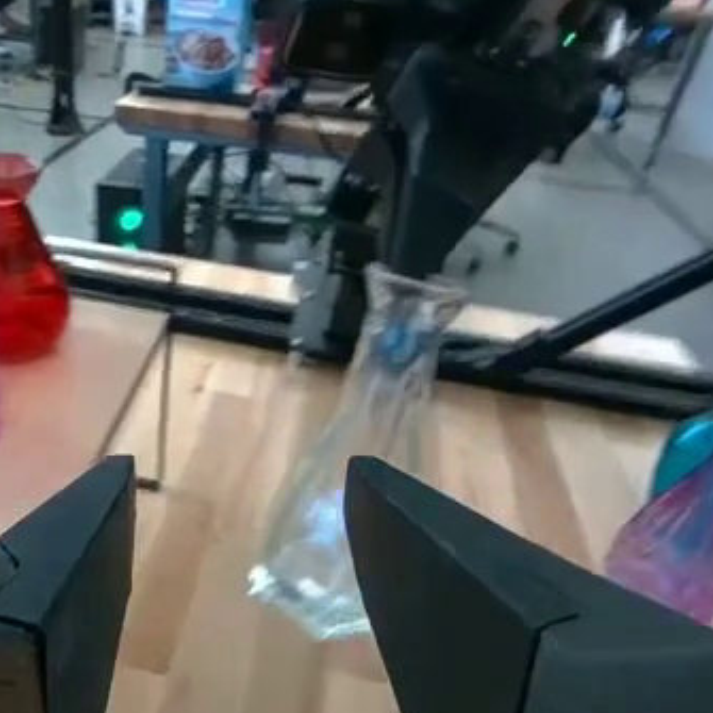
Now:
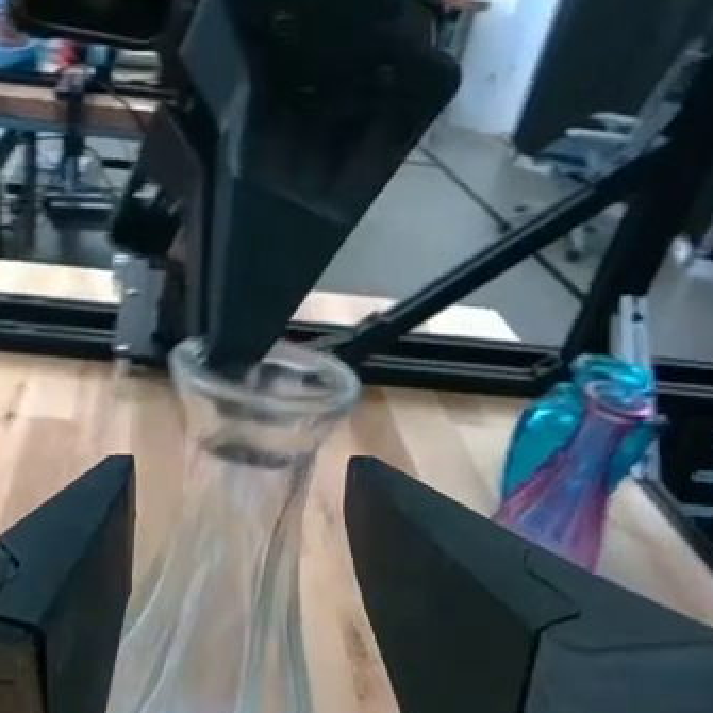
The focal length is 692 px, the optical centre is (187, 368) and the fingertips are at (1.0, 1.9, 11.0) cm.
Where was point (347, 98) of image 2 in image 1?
[498, 124]
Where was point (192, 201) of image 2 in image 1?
[386, 187]
